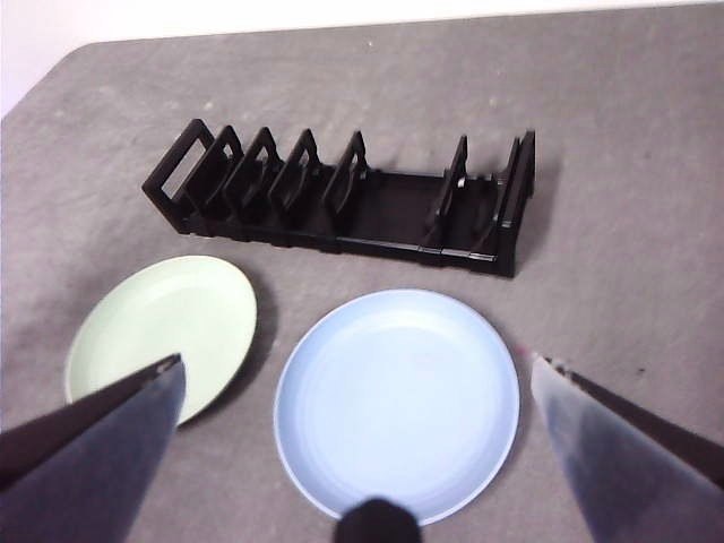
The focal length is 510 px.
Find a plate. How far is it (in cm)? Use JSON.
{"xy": [396, 406], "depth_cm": 42.8}
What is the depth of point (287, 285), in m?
0.534
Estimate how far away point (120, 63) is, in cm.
91.6
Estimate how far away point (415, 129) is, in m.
0.625
